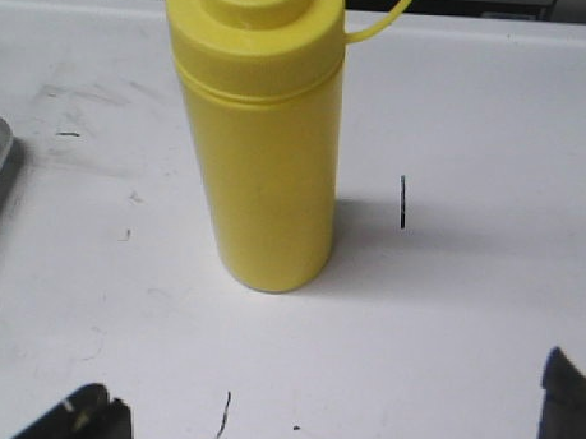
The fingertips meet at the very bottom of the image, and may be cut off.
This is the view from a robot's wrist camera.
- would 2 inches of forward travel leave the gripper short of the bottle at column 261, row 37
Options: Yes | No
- Yes
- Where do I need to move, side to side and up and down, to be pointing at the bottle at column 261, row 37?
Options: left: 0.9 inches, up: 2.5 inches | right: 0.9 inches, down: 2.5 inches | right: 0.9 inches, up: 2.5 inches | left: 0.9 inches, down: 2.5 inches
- left: 0.9 inches, up: 2.5 inches
